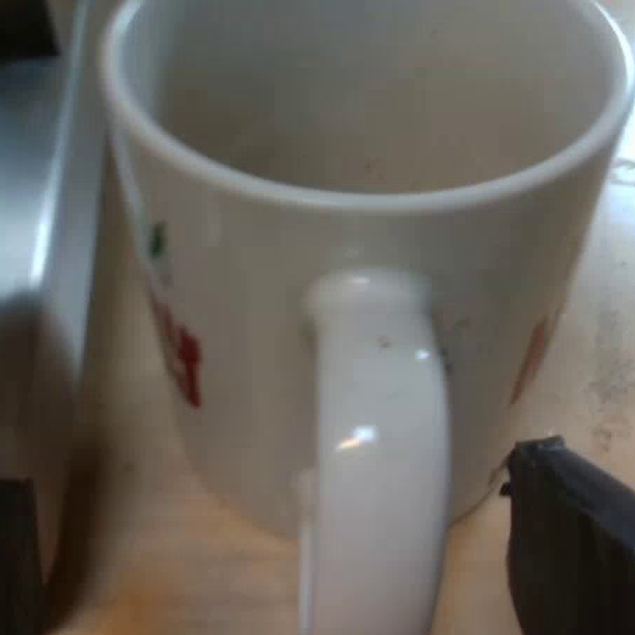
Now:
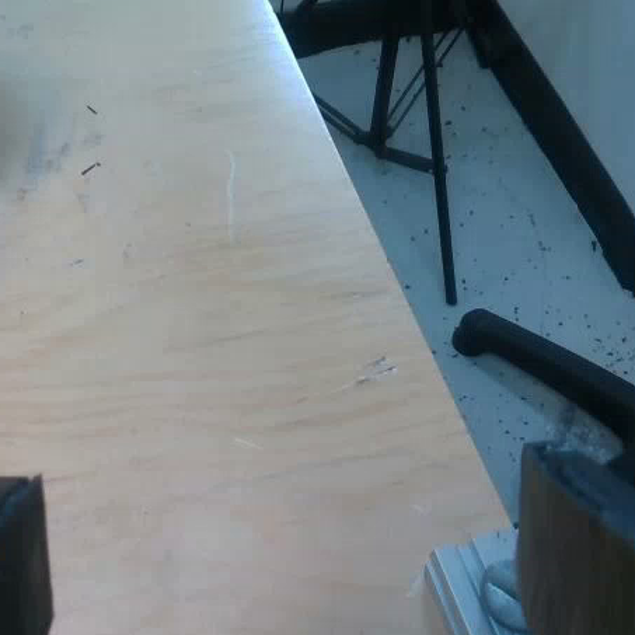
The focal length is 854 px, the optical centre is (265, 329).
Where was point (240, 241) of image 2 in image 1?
out of view
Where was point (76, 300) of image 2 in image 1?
out of view
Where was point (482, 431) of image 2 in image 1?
out of view
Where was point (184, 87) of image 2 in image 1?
out of view
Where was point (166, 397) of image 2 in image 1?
out of view
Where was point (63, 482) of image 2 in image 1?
out of view
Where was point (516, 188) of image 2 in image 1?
out of view
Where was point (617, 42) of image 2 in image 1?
out of view
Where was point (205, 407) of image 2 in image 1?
out of view
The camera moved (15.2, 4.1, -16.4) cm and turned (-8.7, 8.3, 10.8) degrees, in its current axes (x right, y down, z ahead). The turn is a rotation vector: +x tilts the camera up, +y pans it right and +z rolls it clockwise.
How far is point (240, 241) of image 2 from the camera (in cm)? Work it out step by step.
Match in image 1: out of view, so can't triangulate
Estimated depth: about 36.1 cm
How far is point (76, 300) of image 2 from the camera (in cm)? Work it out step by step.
Match in image 1: out of view, so can't triangulate
Estimated depth: about 34.4 cm
